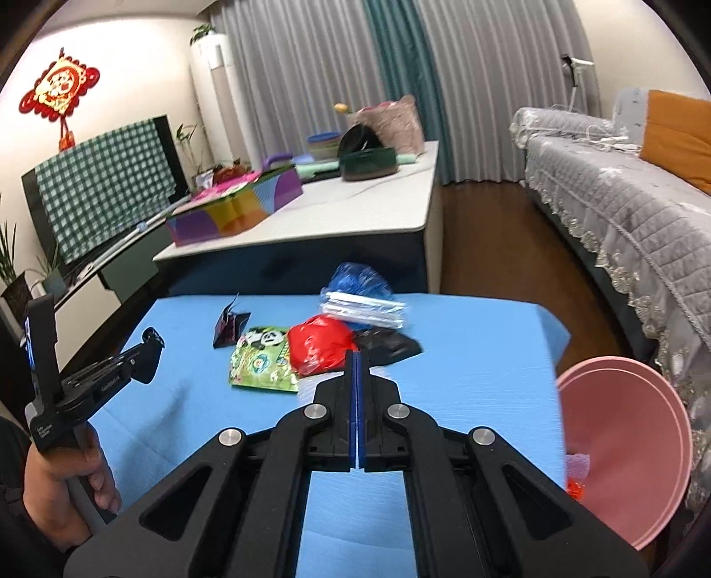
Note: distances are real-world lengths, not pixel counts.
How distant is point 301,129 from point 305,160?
4.800 ft

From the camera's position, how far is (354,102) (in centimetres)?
171.7

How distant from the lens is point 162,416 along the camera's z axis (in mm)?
257

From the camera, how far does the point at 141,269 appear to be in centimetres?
113.4

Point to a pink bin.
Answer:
[622, 427]

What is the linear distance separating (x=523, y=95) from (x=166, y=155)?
8.172 feet

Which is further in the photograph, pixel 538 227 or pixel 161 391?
pixel 538 227

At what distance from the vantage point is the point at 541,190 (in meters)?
1.01

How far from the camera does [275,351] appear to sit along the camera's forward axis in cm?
30.2

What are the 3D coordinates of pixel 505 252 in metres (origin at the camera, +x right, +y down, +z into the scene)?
(0.599, -0.158, 0.971)

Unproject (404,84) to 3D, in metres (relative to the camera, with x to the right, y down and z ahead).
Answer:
(0.347, -1.480, 1.508)

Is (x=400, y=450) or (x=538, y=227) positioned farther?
(x=538, y=227)

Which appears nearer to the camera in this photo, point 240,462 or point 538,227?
point 240,462

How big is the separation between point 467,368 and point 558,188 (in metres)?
1.04

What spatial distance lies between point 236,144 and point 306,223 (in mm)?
1865

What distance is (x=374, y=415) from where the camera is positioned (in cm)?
7.7

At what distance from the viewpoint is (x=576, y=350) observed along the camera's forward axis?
52.4cm

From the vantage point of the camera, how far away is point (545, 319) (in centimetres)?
31.3
